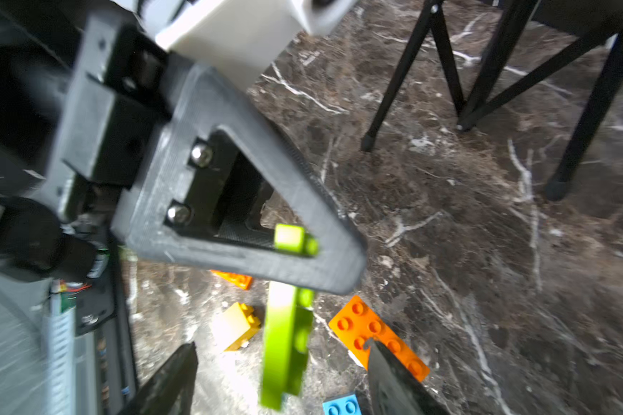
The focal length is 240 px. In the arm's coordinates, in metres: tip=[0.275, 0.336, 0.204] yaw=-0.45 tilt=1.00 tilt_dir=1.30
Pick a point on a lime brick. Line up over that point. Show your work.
Lime brick: pixel (284, 342)
Going straight down, the gripper lands at: (278, 354)
Offset right in the picture ~ 0.005 m
Offset up in the picture ~ 0.003 m
Picture right, in the arm's axes = (cos(yaw), sin(yaw)) = (cos(-0.45), sin(-0.45)) = (0.900, -0.435)
Picture up, in the arm's axes = (-sin(yaw), cos(yaw)) = (0.435, 0.900)
Move = offset right * picture right + offset up * picture up = 0.005 * (0.900, -0.435) + 0.003 * (0.435, 0.900) = (0.006, 0.001) m
New position = tip + move = (0.275, 0.336) + (0.006, 0.001) = (0.281, 0.337) m
Length of the move = sqrt(0.006**2 + 0.001**2) = 0.006 m
Already lined up (within 0.02 m)? 0.006 < 0.02, so yes
